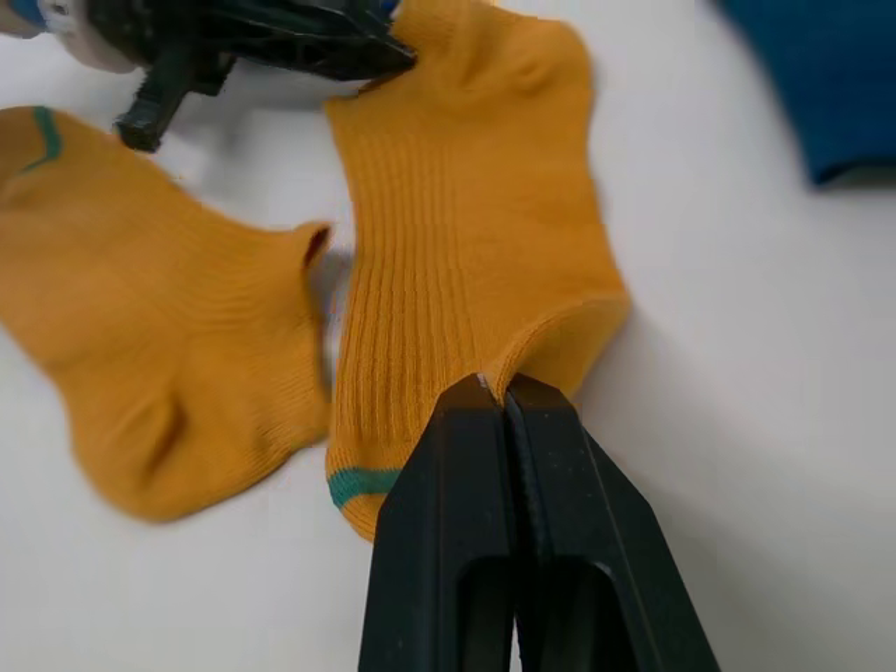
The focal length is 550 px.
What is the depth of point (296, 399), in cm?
14.8
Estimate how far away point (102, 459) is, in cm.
15.2
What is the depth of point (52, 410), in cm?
16.8
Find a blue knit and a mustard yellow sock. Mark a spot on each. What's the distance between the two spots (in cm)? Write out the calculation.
Blue knit: pixel (837, 63), depth ~ 16.2 cm
Mustard yellow sock: pixel (486, 273), depth ~ 15.7 cm
Difference in the image plane ~ 12.3 cm
Depth difference = 16.2 - 15.7 = 0.5 cm
Straight-line distance = sqrt(difference in the image plane**2 + depth difference**2) = sqrt(12.3**2 + 0.5**2) = 12.3 cm
